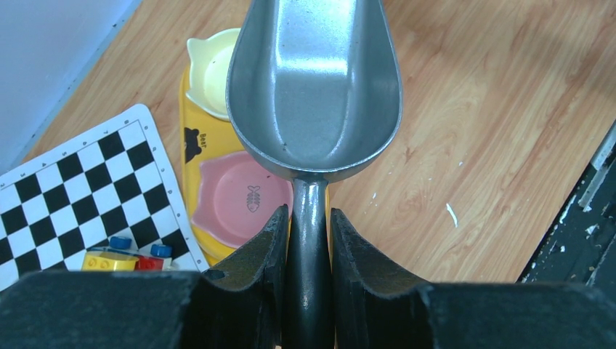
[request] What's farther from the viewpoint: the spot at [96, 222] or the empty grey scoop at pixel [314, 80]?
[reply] The spot at [96, 222]
